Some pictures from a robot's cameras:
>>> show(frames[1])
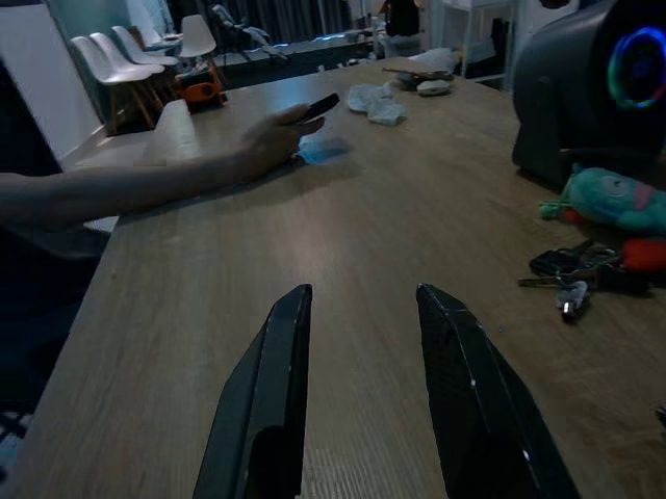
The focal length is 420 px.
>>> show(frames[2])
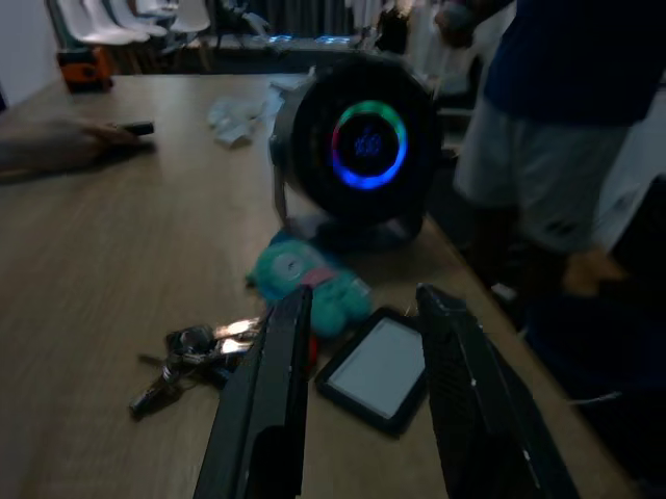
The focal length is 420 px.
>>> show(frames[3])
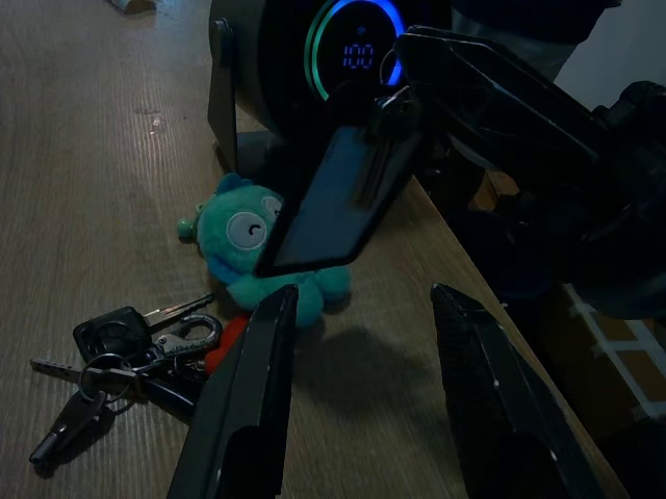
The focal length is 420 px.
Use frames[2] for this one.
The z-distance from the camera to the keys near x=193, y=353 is 32 centimeters.
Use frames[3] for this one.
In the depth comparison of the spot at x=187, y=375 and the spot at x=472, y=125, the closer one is the spot at x=472, y=125.
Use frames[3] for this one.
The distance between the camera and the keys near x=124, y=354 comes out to 22 centimeters.
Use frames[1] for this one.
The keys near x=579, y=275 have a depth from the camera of 34 centimeters.
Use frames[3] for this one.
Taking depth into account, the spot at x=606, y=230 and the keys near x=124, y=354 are 22 centimeters apart.
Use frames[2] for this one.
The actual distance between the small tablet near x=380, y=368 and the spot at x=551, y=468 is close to 26 centimeters.
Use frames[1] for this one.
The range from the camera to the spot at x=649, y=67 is 42 centimeters.
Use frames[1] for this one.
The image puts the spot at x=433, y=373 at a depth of 10 centimeters.
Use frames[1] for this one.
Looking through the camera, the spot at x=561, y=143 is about 45 centimeters away.
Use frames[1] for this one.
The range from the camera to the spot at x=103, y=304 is 42 centimeters.
